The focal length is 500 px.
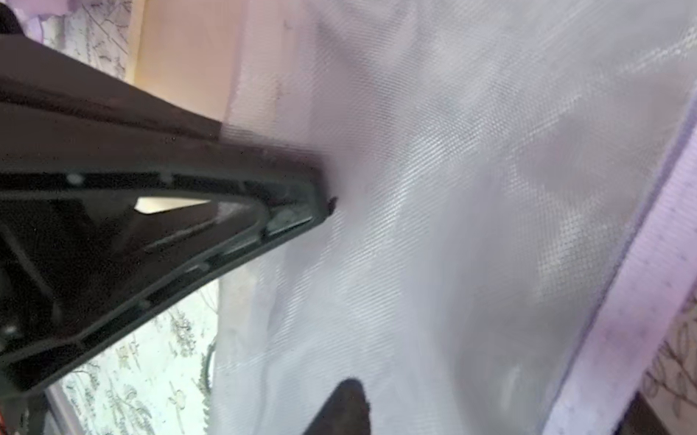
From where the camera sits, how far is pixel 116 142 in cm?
12.7

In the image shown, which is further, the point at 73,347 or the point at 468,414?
the point at 73,347

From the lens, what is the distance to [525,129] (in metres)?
0.100

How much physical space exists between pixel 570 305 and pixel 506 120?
0.134 ft

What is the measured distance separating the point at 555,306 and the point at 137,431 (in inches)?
10.26

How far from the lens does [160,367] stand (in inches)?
11.09

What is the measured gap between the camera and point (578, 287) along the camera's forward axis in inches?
4.08

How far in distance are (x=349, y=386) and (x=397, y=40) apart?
0.075 metres

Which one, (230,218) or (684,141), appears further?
(230,218)

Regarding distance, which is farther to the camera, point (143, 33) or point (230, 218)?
point (143, 33)

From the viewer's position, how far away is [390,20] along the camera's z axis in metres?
0.124

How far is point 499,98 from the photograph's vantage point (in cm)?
10.3

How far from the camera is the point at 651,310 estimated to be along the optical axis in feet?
0.283

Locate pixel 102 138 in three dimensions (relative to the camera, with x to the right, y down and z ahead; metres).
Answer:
(-0.052, -0.018, 0.127)

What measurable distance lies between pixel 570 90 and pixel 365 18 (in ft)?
0.205

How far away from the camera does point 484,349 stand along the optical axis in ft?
0.410

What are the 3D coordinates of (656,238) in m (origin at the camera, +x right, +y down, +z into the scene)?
(0.058, 0.005, 0.085)
